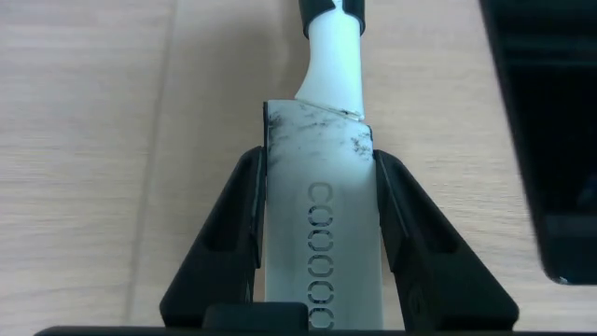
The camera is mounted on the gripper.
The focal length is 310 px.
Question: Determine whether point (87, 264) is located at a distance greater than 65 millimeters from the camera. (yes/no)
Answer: Yes

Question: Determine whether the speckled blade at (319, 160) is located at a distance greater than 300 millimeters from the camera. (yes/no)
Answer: No

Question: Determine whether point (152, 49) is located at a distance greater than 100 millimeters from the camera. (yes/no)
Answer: Yes

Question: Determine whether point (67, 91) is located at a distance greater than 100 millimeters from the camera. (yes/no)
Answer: Yes

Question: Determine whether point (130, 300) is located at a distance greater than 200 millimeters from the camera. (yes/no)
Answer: No

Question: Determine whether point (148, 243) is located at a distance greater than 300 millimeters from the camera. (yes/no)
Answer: No

